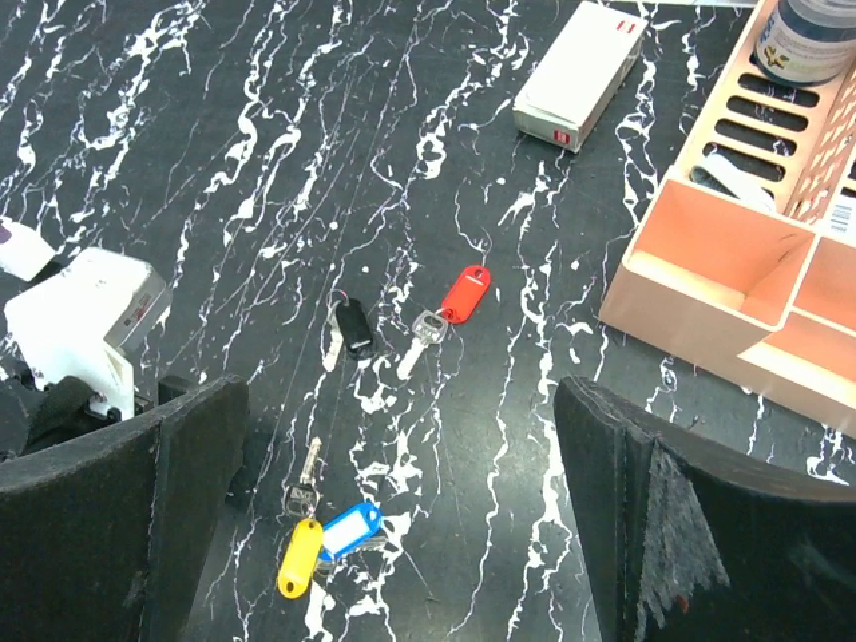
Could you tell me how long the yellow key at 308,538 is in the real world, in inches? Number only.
1.9
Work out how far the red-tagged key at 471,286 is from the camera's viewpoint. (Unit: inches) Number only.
15.0
